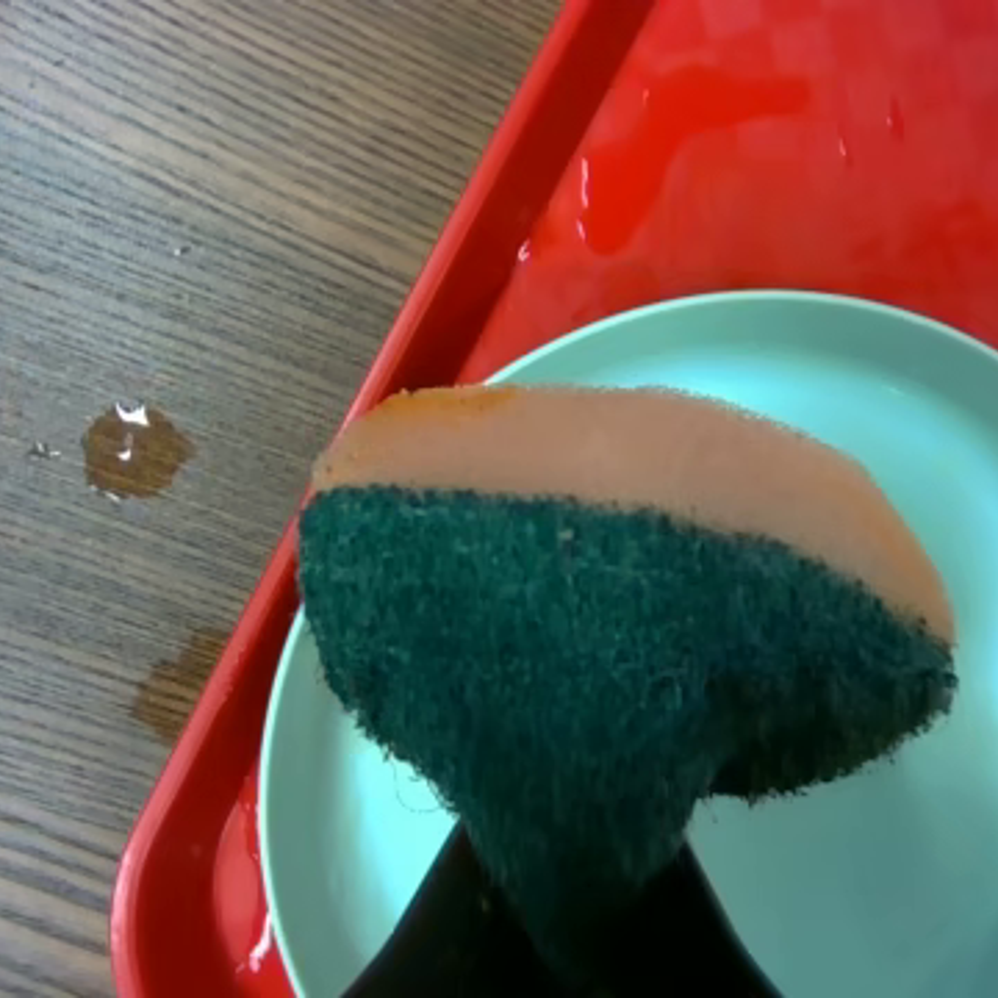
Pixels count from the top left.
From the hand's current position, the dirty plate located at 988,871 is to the right.
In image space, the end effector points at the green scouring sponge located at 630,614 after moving up.
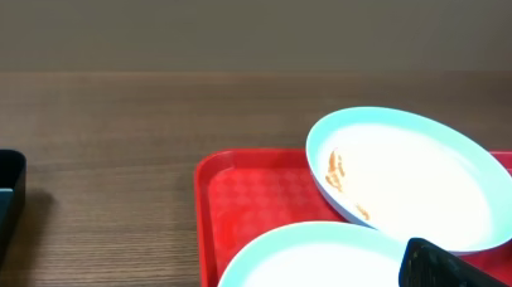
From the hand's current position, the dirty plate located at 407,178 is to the right.
